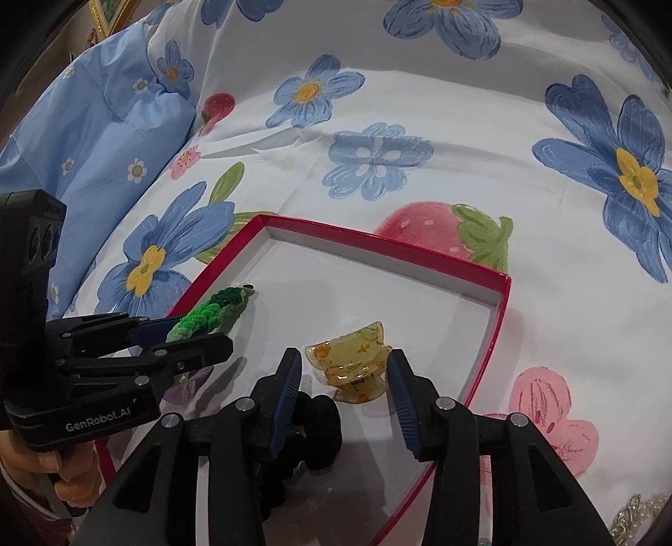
**Question:** How far does the camera sit from pixel (381, 364)? (Unit: mm)
**Answer:** Approximately 124 millimeters.

**Question:** How far does the camera sit from pixel (491, 221)? (Unit: mm)
**Answer:** Approximately 150 millimeters.

**Question:** How far does the camera sit from pixel (408, 71)? (Unit: mm)
**Answer:** Approximately 219 millimeters.

**Question:** How far does the camera sit from pixel (145, 145)? (Unit: mm)
**Answer:** Approximately 354 millimeters.

**Question:** How far does the camera sit from pixel (261, 308)? (Unit: mm)
**Answer:** Approximately 189 millimeters.

**Question:** How far does the camera sit from pixel (169, 397)? (Unit: mm)
**Answer:** Approximately 162 millimeters.

**Question:** How far is pixel (263, 148) from me, looking through this camera? (Unit: mm)
**Answer:** Approximately 296 millimeters.

